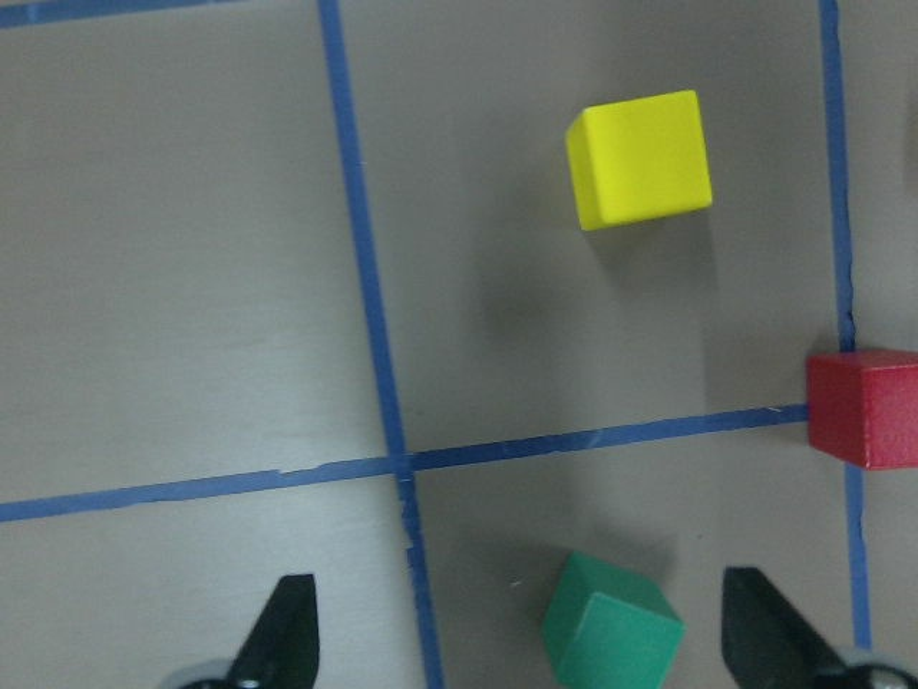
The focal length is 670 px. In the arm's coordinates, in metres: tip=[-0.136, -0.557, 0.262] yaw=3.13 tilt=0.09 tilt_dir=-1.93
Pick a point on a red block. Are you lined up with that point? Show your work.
Red block: at (862, 394)
Going straight down, the gripper lands at: (473, 429)
Error right in the image ≈ 0.218 m
Error up in the image ≈ 0.021 m
Image right, in the arm's axes = (cos(yaw), sin(yaw)) = (cos(3.13), sin(3.13)) = (-1.000, 0.012)
Image up, in the arm's axes = (-sin(yaw), cos(yaw)) = (-0.012, -1.000)
Move = error right × image right + error up × image up = 0.218 × (-1.000, 0.012) + 0.021 × (-0.012, -1.000) = (-0.218, -0.018) m
Goal = tip + move = (-0.136, -0.557) + (-0.218, -0.018) = (-0.354, -0.575) m
Length of the move = √((-0.218)² + (-0.018)²) = 0.219 m
Lined up (within 0.02 m)? 0.219 ≥ 0.02, so no
